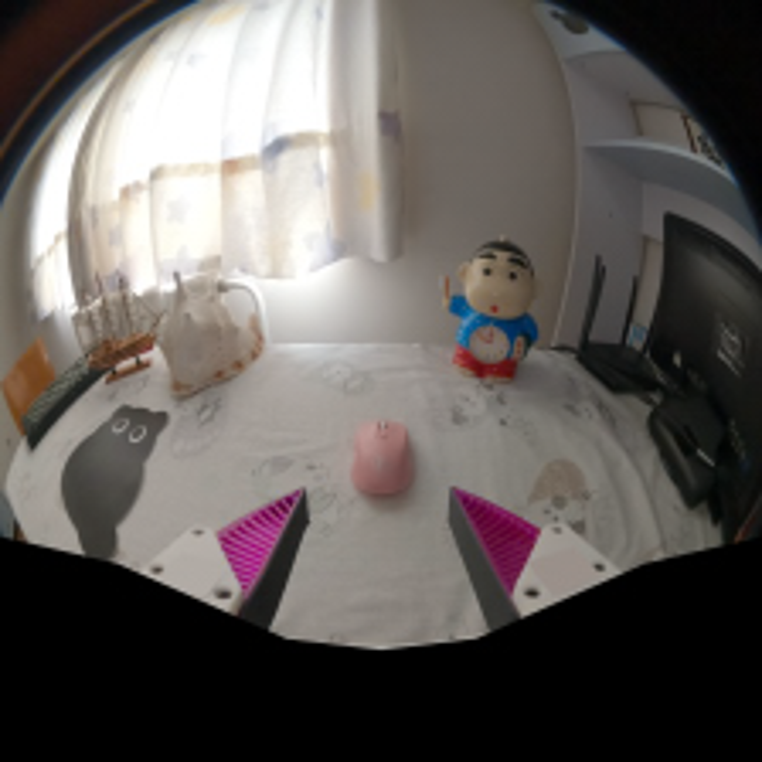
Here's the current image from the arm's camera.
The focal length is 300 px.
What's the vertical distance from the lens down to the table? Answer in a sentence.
The camera is 0.27m above the table.
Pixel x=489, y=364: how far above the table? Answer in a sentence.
Relative to the table, the height of pixel x=489, y=364 is 0.03m.
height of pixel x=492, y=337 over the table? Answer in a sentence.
Pixel x=492, y=337 is 0.08m above the table.
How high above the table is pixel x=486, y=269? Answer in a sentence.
Measured up from the table, pixel x=486, y=269 is at 0.18m.
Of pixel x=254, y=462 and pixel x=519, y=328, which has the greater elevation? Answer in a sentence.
The one that's higher is pixel x=519, y=328.
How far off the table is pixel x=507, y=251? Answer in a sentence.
Measured up from the table, pixel x=507, y=251 is at 0.21m.
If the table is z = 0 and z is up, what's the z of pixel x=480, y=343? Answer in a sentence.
Relative to the table, the height of pixel x=480, y=343 is 0.06m.
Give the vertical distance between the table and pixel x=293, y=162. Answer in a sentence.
Relative to the table, the height of pixel x=293, y=162 is 0.37m.
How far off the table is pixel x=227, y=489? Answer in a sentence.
Pixel x=227, y=489 is 0.00m above the table.
